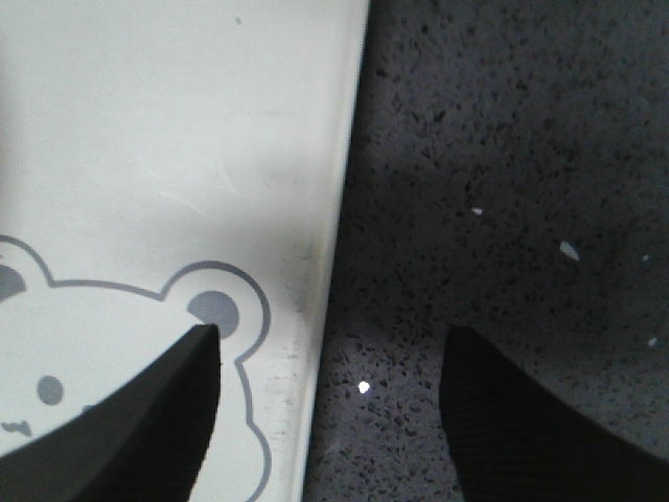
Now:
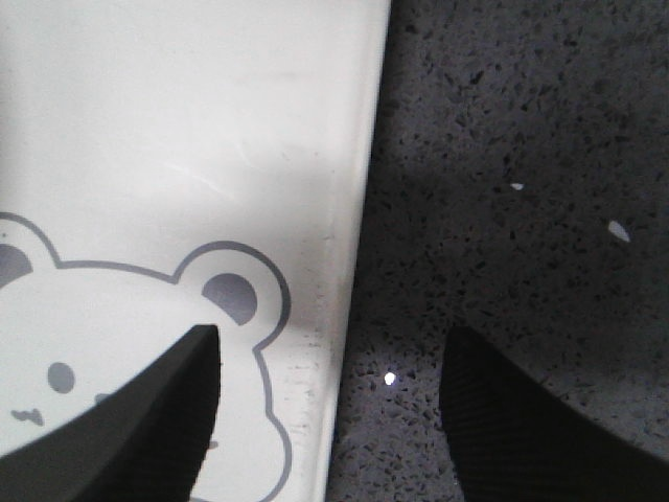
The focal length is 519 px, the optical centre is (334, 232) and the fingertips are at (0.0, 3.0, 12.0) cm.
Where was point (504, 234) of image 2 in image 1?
[466, 254]
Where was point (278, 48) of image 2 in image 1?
[263, 89]
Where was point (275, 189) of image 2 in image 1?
[257, 213]
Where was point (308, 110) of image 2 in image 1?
[289, 142]
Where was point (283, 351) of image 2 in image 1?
[263, 363]
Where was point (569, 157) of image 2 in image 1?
[523, 185]
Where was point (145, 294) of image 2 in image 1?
[133, 310]
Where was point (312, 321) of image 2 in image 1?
[290, 334]
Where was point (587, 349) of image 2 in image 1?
[544, 358]
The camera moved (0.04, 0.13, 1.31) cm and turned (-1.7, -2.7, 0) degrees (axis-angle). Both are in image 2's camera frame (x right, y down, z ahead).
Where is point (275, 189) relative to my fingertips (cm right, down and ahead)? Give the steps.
Match in image 1: (257, 213)
Lens distortion: small
Without the rotation = (257, 213) rotated by (1.7, 2.7, 0) degrees = (282, 198)
Shift in y = 198 − 189 = 9 px, too small to triangulate
Depth ≈ 13.3 cm
Right of the camera = (x − centre x) × depth ÷ focal length = (275 − 334) × 13.3 ÷ 519 = -1.5 cm
Down from the camera = (y − centre y) × depth ÷ focal length = (189 − 232) × 13.3 ÷ 519 = -1.1 cm
From the fingertips = (right, down, depth) − fingertips = (-1.5, -1.1, 13.3) − (0.0, 3.0, 12.0) = (-1.5, -4.1, 1.3) cm
Between the fingers? no
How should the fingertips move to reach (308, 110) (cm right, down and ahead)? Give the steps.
Match in image 1: (289, 142)
Lens distortion: small
Without the rotation = (289, 142) rotated by (1.7, 2.7, 0) degrees = (313, 126)
Shift in y = 126 − 110 = 16 px
Pixels from centre = 126 − 232 = -106 px
Depth = (focal length × move down − pixels from centre × move ahead) ÷ shift = (519 × 0.13 − (-106) × 1.31) ÷ 16 = (67.47 − (-138.86)) ÷ 16 = 206.33 ÷ 16 = 12.9 cm
Right of the camera = (x − centre x) × depth ÷ focal length = (308 − 334) × 12.9 ÷ 519 = -0.6 cm
Down from the camera = (y − centre y) × depth ÷ focal length = (110 − 232) × 12.9 ÷ 519 = -3.0 cm
From the fingertips = (right, down, depth) − fingertips = (-0.6, -3.0, 12.9) − (0.0, 3.0, 12.0) = (-0.6, -6.0, 0.9) cm
Between the fingers? no
